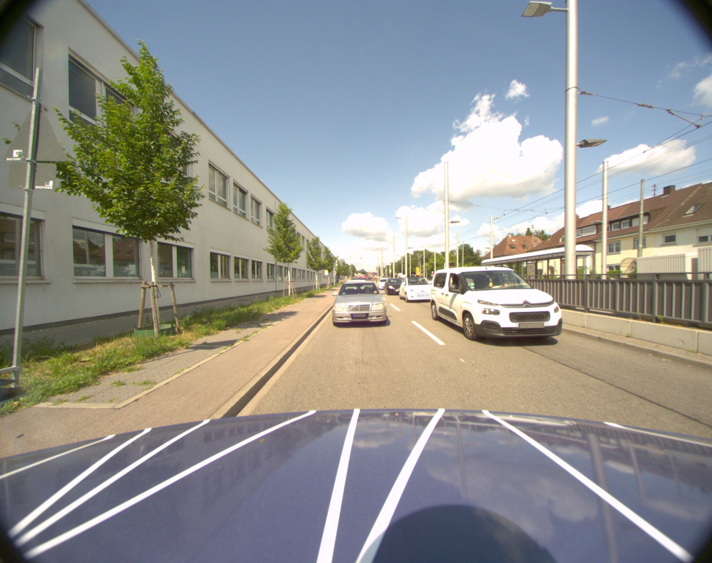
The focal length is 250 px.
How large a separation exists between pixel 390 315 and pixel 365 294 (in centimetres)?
185

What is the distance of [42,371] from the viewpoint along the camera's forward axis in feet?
13.3

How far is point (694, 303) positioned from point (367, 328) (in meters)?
6.73

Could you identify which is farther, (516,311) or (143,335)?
(143,335)

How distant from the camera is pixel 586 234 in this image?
35533 mm

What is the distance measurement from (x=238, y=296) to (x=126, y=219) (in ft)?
43.3

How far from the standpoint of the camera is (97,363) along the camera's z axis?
4.46 metres

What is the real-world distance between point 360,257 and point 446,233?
3520 centimetres

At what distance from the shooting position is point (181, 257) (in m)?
13.0

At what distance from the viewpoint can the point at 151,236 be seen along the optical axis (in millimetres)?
5344

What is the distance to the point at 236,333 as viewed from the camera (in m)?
7.12

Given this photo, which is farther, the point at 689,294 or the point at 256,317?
the point at 256,317

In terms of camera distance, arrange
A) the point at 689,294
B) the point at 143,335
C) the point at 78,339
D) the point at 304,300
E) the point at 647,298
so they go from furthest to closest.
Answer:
the point at 304,300
the point at 78,339
the point at 143,335
the point at 647,298
the point at 689,294

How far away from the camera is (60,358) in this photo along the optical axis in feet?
15.6

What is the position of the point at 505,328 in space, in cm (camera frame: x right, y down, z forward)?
(297, 89, 502)

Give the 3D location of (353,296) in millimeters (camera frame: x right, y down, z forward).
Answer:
(-159, 464, 9853)

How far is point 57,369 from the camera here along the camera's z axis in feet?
13.0

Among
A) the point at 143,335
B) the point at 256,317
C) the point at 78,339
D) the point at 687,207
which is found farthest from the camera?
the point at 687,207

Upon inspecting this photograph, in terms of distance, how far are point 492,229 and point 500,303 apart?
29.4 metres

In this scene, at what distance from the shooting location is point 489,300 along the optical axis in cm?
556

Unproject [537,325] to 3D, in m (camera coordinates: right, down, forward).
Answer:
(3.56, 0.82, 4.93)

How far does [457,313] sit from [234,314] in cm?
757

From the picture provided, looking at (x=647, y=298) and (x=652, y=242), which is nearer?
(x=647, y=298)
